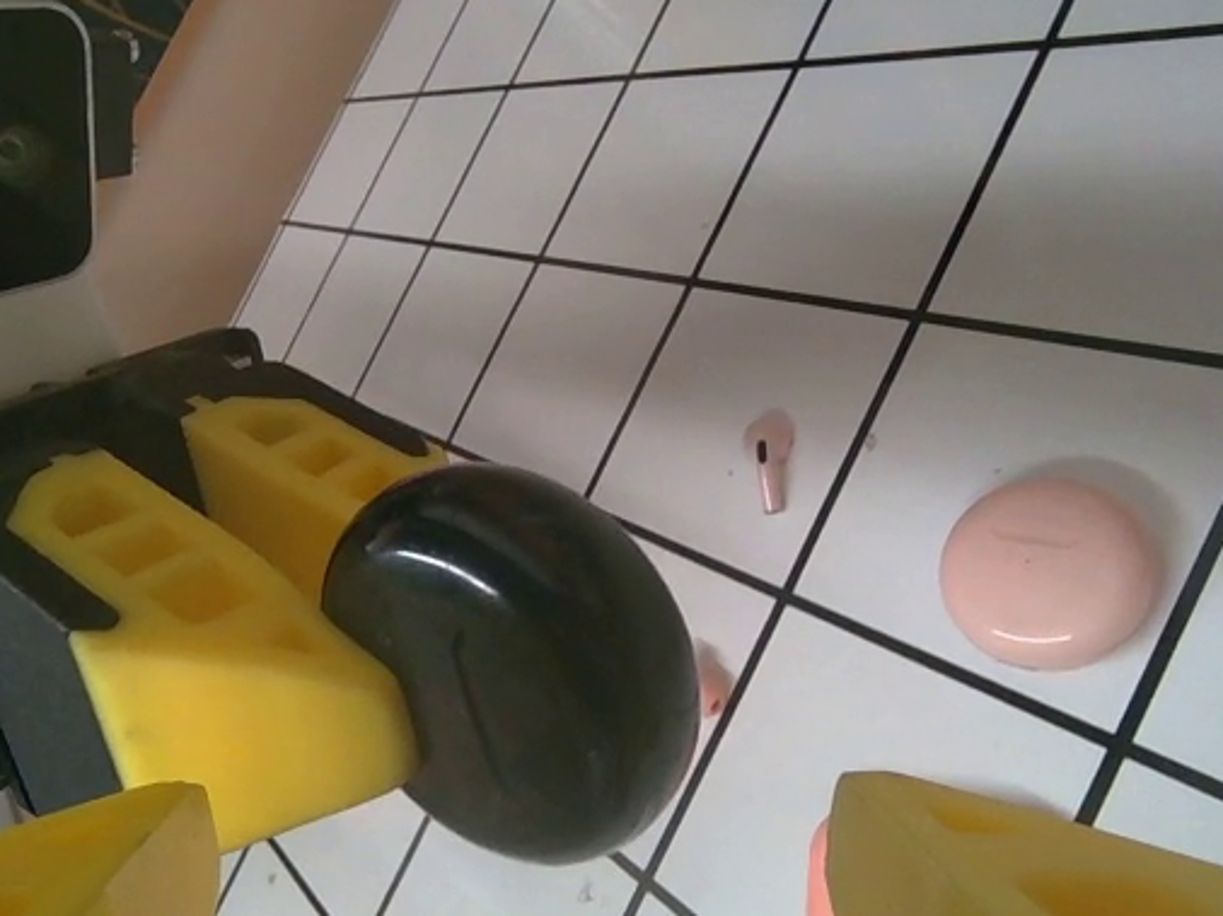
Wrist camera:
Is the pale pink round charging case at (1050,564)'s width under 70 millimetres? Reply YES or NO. YES.
